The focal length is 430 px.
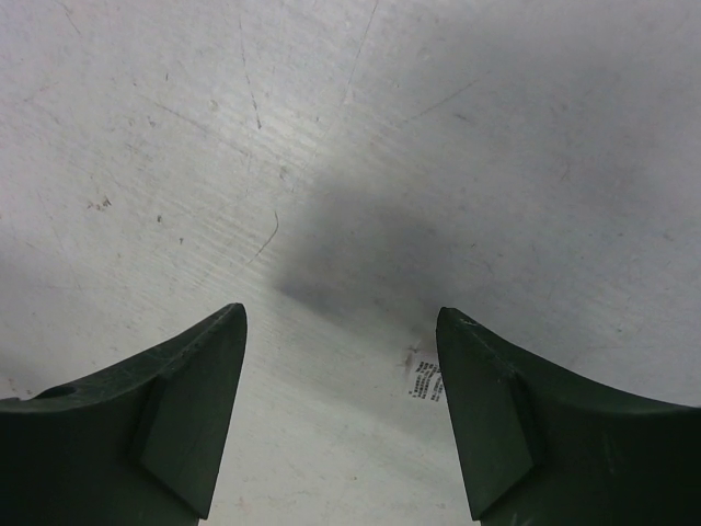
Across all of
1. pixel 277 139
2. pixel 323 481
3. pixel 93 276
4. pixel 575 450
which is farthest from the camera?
pixel 323 481

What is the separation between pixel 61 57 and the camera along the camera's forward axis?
14.4 cm

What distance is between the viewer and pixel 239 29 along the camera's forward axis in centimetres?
12.6

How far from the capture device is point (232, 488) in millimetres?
234

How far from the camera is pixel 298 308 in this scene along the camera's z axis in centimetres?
16.7

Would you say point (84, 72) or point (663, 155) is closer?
point (663, 155)

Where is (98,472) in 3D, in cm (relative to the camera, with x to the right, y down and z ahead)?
(-3.6, 3.1, 6.2)

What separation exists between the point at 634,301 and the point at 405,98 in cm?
9.5

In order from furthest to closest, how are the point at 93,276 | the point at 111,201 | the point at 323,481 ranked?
the point at 323,481
the point at 93,276
the point at 111,201

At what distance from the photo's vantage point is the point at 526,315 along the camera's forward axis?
0.474 ft

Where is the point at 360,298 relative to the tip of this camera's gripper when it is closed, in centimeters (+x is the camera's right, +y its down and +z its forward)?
(0.8, -0.5, 0.9)

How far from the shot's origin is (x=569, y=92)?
0.370 ft

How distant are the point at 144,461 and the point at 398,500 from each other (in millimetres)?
163

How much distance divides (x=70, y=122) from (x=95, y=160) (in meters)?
0.015

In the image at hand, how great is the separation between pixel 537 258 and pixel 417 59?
0.229 ft

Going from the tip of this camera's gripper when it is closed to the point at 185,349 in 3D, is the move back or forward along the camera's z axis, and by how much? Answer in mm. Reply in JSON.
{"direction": "back", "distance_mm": 48}

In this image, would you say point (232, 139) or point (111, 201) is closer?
point (232, 139)

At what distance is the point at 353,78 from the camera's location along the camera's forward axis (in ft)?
0.408

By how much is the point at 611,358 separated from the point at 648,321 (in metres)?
0.018

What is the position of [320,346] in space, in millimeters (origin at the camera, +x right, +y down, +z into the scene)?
(-11, 34, 173)

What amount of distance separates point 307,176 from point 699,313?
0.129 meters

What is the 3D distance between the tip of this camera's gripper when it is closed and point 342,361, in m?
0.032

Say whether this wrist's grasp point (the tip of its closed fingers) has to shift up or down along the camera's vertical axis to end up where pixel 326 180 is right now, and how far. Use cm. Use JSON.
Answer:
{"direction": "up", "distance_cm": 4.5}

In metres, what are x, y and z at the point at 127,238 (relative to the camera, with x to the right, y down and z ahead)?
(-0.089, -0.009, 0.173)

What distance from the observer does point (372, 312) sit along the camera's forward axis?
0.159 m

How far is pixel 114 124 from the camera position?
0.151 meters

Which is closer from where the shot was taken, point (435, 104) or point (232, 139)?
point (435, 104)
